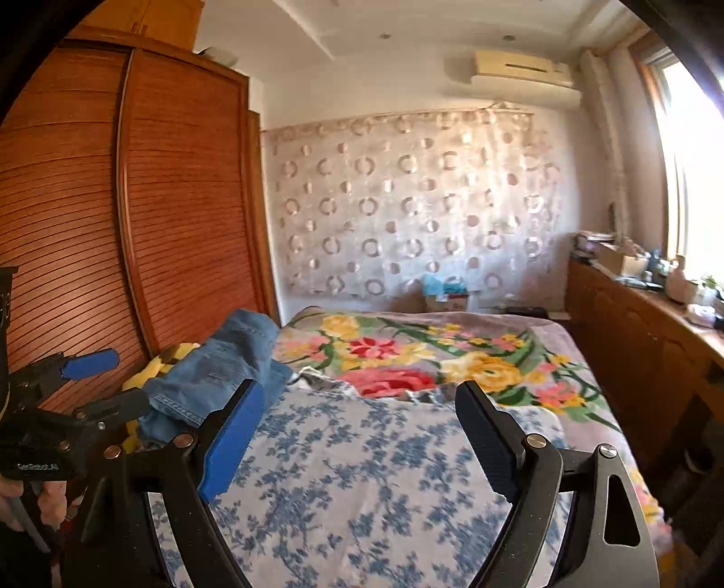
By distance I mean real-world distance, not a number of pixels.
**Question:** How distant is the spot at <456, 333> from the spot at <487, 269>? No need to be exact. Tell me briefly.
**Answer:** roughly 3 feet

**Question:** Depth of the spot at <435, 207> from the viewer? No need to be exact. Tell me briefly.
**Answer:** Maybe 7 feet.

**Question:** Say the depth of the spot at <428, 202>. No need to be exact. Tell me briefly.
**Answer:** Maybe 7 feet.

